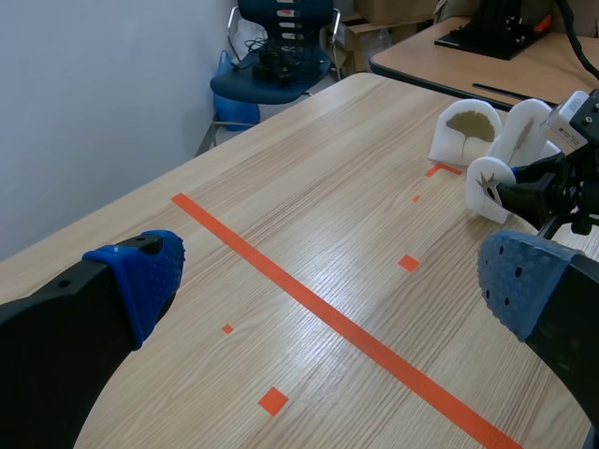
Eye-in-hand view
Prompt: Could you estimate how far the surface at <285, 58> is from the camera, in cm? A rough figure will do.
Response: It's about 156 centimetres away.

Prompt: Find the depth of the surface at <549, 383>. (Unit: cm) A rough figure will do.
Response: About 33 centimetres from the camera.

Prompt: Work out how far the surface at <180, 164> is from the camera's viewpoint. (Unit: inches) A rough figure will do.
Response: That's 60 inches.

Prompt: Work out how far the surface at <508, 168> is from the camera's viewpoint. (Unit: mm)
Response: The camera is 398 millimetres from the surface at <508, 168>.

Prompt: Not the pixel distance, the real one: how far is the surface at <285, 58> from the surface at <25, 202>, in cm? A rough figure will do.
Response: It comes to 114 centimetres.

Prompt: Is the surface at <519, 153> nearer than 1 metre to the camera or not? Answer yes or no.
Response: yes

